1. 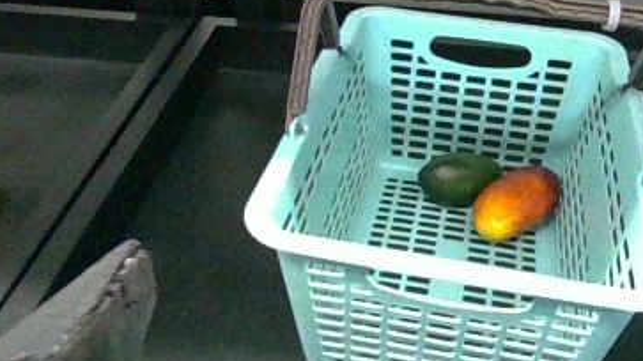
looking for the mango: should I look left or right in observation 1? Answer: right
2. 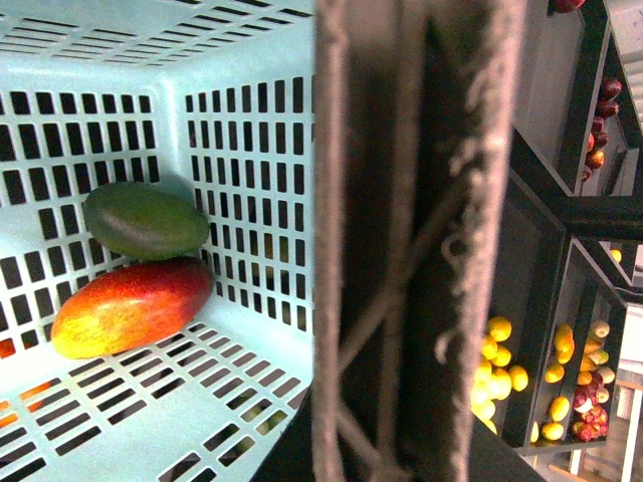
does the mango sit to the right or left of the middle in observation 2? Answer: left
